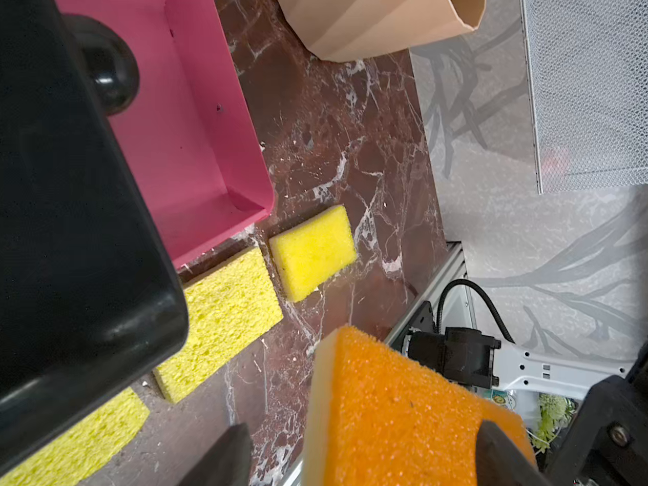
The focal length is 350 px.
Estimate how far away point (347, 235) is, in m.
0.444
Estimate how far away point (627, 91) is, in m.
0.546
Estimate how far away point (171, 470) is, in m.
0.283
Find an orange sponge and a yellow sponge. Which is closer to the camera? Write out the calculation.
Orange sponge: pixel (389, 475), depth ≈ 10.0 cm
Yellow sponge: pixel (314, 251), depth ≈ 39.6 cm
Depths: 10.0 < 39.6
Closer to the camera: orange sponge
